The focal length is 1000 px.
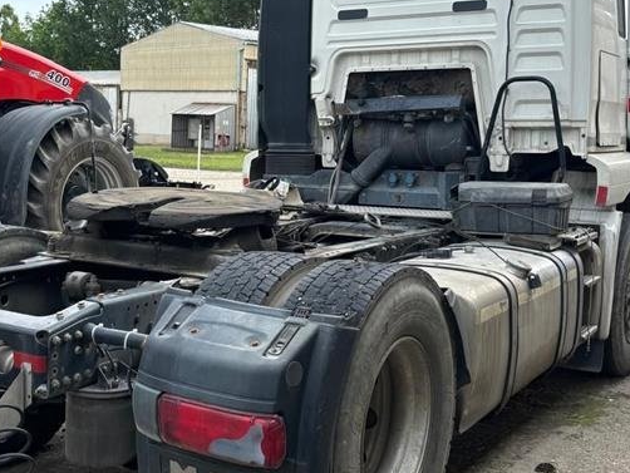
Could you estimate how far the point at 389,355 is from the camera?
3154 mm

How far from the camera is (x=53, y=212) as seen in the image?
25.3 ft

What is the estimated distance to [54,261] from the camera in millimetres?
4088

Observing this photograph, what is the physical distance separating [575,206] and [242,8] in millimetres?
44767

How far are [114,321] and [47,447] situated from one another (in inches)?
50.8

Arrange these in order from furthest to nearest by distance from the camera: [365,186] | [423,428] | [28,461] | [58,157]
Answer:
[58,157]
[365,186]
[28,461]
[423,428]

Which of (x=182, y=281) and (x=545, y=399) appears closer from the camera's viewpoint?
(x=182, y=281)

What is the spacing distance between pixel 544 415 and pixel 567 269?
0.88 m

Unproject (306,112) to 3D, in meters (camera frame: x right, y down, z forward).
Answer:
(-0.05, -0.78, 6.22)

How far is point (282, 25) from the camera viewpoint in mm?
6237

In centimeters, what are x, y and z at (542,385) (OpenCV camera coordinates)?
(132, 87, 596)

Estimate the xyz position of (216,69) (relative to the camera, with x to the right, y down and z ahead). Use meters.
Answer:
(-4.13, -6.99, 41.39)

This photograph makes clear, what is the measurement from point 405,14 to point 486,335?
2.72 m

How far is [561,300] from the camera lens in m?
4.71

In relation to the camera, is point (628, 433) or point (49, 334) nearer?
point (49, 334)

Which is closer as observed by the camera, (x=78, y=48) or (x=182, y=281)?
(x=182, y=281)

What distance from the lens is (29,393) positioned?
3.06 m

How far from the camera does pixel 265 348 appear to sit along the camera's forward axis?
2634 millimetres

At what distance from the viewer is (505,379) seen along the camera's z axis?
4049 millimetres

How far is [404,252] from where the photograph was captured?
15.9 ft

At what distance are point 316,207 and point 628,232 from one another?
5.96 ft

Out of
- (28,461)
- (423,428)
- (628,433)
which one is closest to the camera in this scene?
(423,428)

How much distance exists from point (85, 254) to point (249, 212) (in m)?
0.73
